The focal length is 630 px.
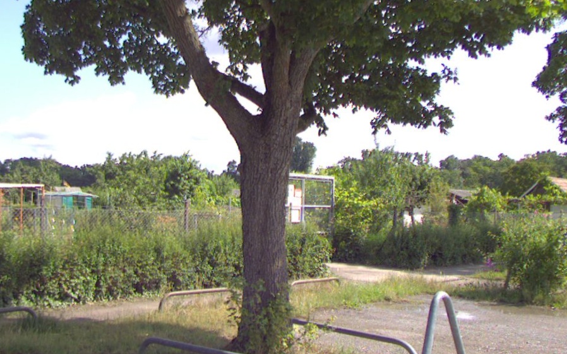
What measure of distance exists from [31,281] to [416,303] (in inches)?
249

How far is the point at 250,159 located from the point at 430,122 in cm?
178

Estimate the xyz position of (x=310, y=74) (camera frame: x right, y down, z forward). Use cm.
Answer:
(22, -90, 589)

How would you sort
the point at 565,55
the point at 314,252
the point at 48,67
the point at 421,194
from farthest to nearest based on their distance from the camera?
the point at 421,194 → the point at 565,55 → the point at 314,252 → the point at 48,67

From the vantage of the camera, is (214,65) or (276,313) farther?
(276,313)

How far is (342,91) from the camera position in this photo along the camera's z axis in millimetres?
6753

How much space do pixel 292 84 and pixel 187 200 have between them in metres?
7.03

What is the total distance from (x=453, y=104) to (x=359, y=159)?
1781 centimetres

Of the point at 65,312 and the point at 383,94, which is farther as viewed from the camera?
the point at 65,312

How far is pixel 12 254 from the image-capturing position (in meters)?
8.73

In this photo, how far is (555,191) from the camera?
120 feet

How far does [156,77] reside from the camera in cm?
836

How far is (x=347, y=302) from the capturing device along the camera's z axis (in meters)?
10.4

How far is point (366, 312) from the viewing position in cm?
961

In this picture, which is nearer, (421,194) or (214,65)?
(214,65)

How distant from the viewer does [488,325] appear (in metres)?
8.99

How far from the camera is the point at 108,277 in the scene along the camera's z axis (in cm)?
990

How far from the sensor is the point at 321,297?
1030 centimetres

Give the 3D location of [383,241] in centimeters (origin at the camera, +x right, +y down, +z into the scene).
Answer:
(290, 187, 1947)

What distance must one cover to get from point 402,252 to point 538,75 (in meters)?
9.23

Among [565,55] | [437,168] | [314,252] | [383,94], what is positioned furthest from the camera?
[437,168]

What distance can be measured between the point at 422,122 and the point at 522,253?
6.65 m

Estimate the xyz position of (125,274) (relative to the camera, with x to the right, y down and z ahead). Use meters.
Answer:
(-2.65, 1.57, 10.18)
